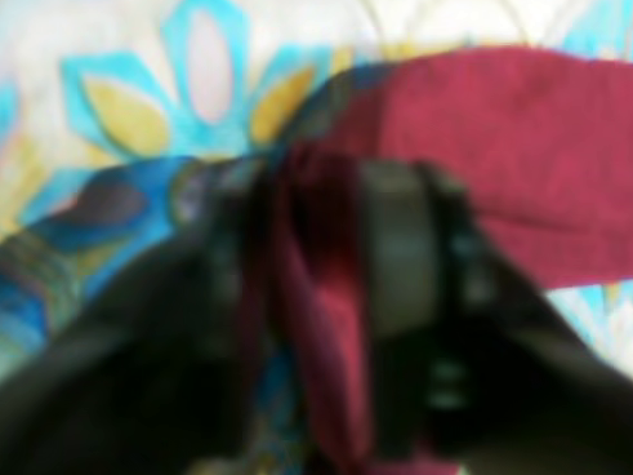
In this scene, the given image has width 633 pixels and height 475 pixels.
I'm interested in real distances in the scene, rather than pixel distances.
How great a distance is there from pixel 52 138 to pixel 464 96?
0.08 metres

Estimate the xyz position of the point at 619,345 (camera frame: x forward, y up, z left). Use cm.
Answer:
(20.3, -3.2, -8.9)

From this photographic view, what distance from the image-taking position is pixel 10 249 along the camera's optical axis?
12.5cm

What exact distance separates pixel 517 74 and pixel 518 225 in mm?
34

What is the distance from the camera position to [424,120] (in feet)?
0.49

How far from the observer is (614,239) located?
0.18 meters

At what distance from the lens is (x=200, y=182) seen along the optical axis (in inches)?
5.34

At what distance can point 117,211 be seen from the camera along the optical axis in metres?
0.13

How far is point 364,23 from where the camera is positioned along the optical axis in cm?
14.2

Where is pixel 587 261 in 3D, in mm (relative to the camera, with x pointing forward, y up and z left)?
(175, -6, -69)

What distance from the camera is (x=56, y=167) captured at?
0.12 metres

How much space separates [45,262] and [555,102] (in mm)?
113

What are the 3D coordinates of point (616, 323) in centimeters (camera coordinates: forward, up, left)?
(19.7, -2.5, -8.6)

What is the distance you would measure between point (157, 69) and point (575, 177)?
0.10m

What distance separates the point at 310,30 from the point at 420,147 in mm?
33

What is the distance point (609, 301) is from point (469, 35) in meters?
0.08

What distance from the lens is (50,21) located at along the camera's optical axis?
11.8 centimetres

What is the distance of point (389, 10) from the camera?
0.473ft
